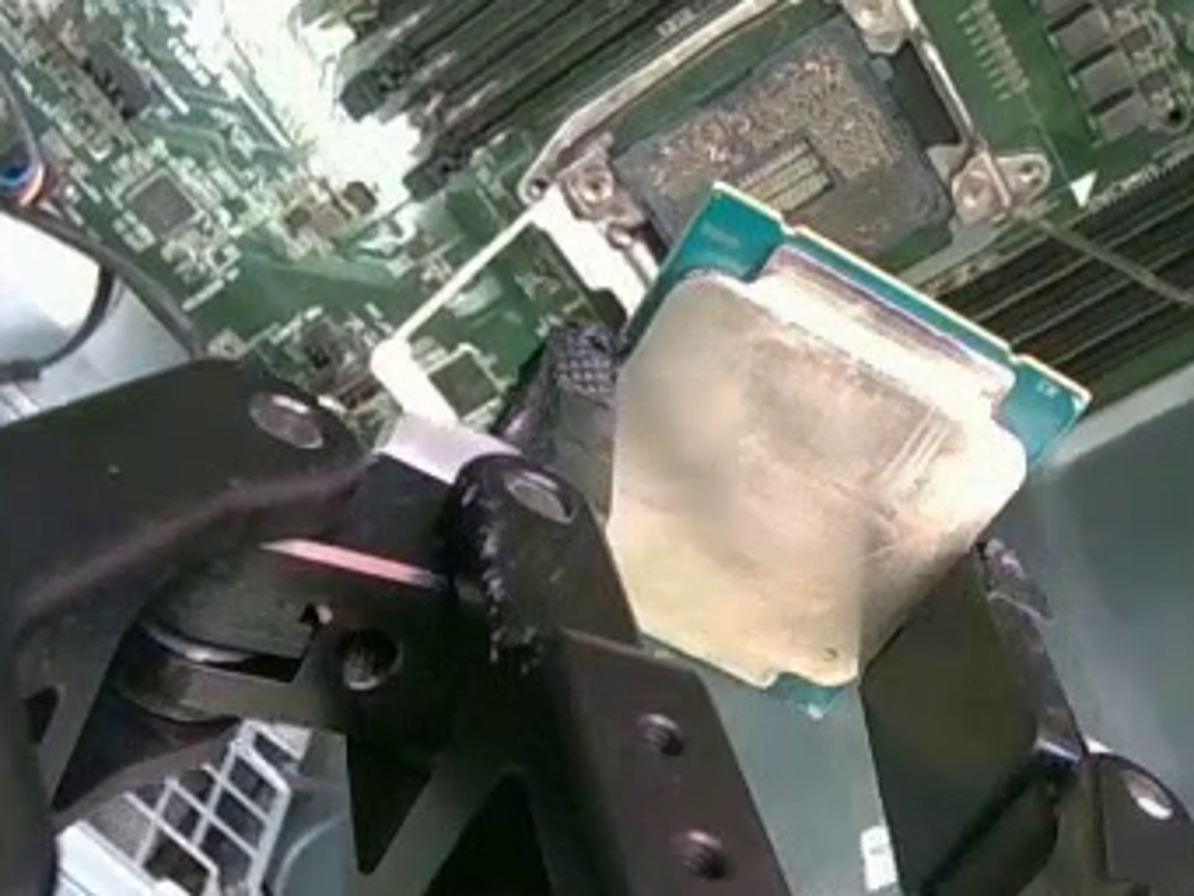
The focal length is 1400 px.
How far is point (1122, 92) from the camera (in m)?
0.29
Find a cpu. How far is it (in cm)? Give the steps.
Pixel: (807, 481)
Edges: (615, 363), (953, 562)
Span in pixels = sqrt((953 - 615)^2 + (562 - 363)^2) = 392 px
True span ≈ 4.2 cm
Distance from the camera = focal length * true span / span in pixels = 1400 * 4.2 / 392 = 15.0 cm
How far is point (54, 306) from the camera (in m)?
0.34
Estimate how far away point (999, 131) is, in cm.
30.2
